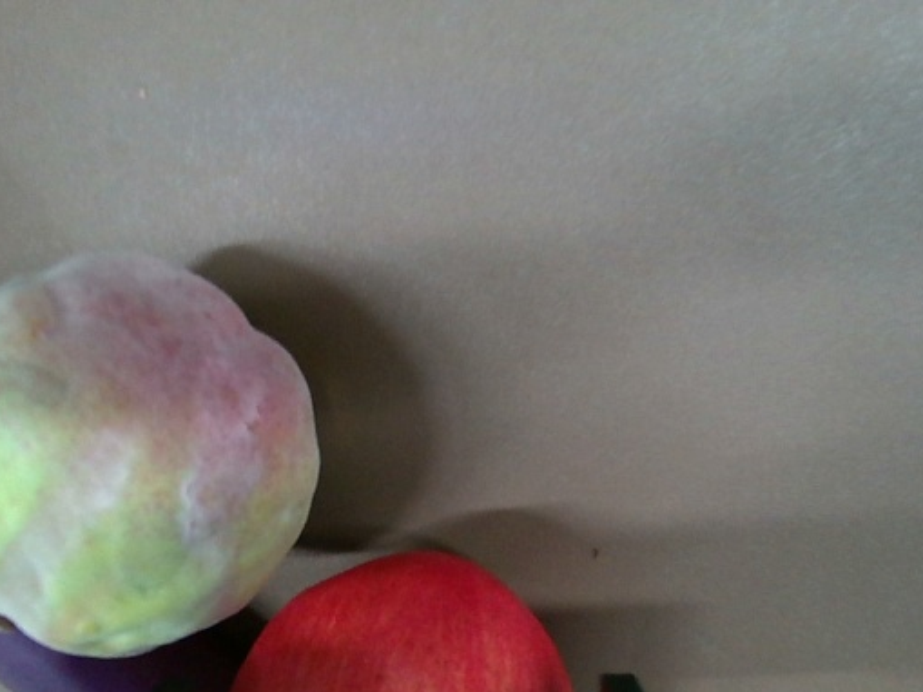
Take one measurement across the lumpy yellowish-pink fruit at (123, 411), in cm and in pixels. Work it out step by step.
Actual size: about 6.8 cm
Endpoints: (16, 626), (192, 274)
Size in the image = sqrt((192 - 16)^2 + (626 - 274)^2) = 394 px
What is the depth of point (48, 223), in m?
0.162
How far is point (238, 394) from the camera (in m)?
0.121
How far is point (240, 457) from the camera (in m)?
0.119
